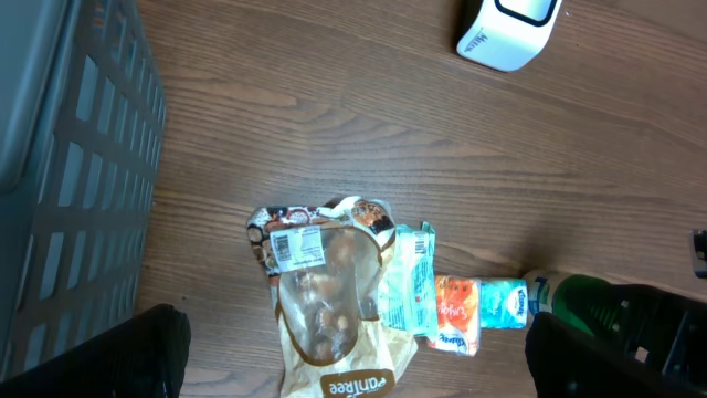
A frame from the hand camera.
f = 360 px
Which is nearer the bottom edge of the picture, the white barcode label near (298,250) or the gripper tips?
the gripper tips

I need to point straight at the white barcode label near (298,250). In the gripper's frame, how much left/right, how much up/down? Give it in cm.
left by 5.2 and down by 11.9

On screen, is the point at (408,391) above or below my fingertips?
below

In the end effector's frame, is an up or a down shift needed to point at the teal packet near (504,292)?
down

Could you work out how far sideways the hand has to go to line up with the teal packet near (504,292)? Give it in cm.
right by 16.7

